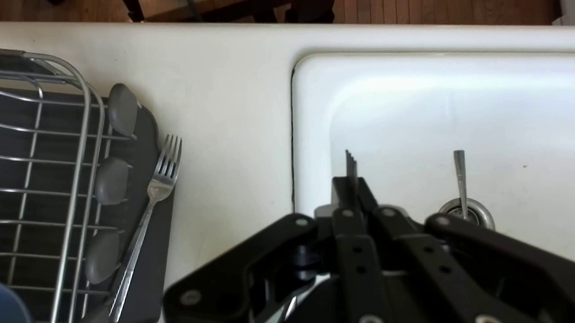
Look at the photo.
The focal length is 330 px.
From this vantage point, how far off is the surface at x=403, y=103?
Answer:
17.8 inches
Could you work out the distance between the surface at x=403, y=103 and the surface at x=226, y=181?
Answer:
10.3 inches
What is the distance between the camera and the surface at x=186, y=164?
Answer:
15.1 inches
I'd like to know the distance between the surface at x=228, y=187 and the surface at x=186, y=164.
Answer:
2.2 inches
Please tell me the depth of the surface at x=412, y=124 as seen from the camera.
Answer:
21.1 inches
